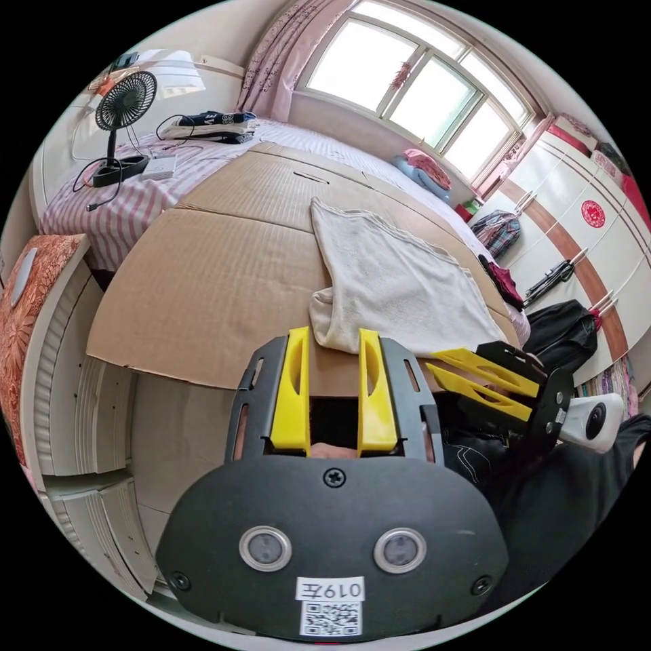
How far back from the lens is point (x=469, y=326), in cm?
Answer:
Around 43.1 cm
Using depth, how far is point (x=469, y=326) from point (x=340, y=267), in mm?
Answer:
Around 393 mm
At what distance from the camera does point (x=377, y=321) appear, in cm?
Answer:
Around 29.6 cm
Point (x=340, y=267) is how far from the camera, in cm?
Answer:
Around 31.4 cm
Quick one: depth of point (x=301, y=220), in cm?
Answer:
Around 37.9 cm
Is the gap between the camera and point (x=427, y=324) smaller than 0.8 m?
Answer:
Yes
